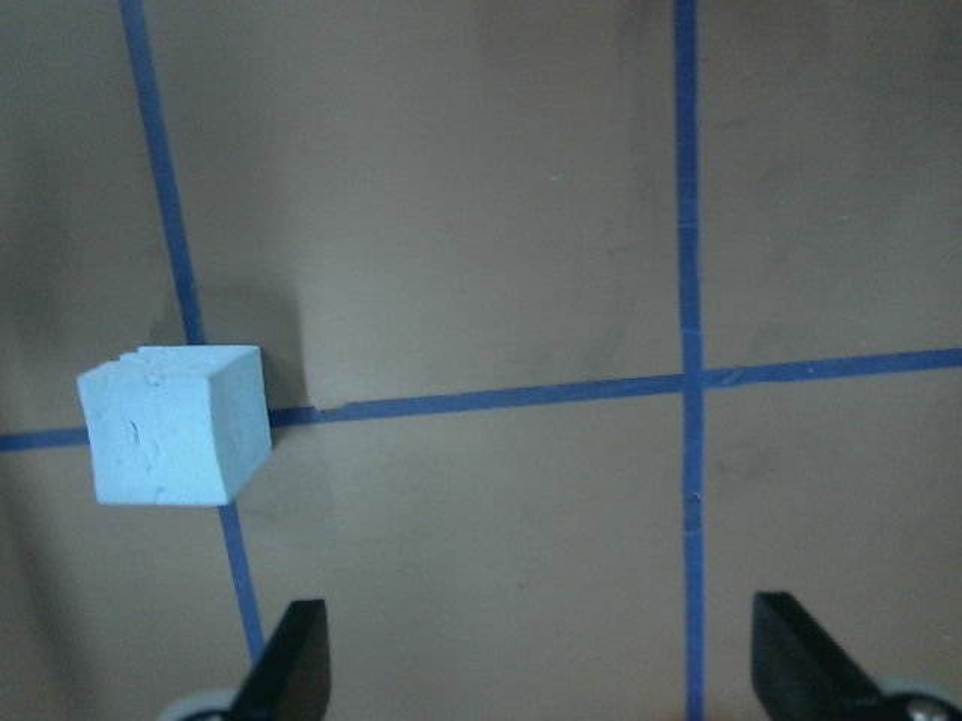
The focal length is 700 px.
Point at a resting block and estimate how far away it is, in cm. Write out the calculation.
Pixel: (178, 431)
Edges: (87, 428), (268, 423)
Span in pixels = sqrt((268 - 87)^2 + (428 - 423)^2) = 181 px
Physical span ≈ 8.1 cm
Distance = focal length * physical span / span in pixels = 700 * 8.1 / 181 = 31.3 cm
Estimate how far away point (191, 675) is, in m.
0.405
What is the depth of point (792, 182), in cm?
32.0
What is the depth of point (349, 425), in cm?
36.1
